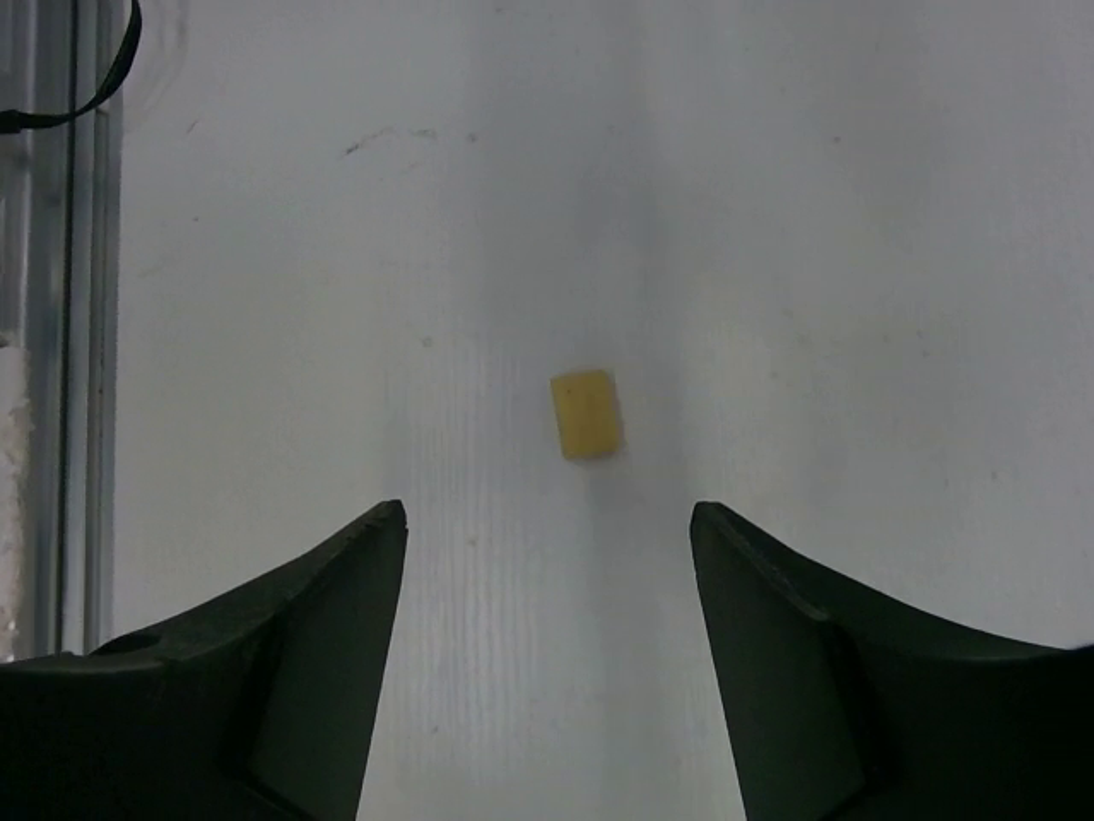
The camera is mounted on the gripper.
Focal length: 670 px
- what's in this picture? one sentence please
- a small yellow block sits on a pale grey-white surface, with two black gripper fingers at the bottom and a metal rail and a black cable along the left side.
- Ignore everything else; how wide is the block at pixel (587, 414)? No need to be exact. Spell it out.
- Twenty-five millimetres.
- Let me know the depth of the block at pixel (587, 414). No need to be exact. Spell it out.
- Two hundred sixty millimetres.
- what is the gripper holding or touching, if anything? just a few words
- nothing at all
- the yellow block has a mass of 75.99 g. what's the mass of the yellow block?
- the yellow block has a mass of 75.99 g.
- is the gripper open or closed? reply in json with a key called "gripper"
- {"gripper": "open"}
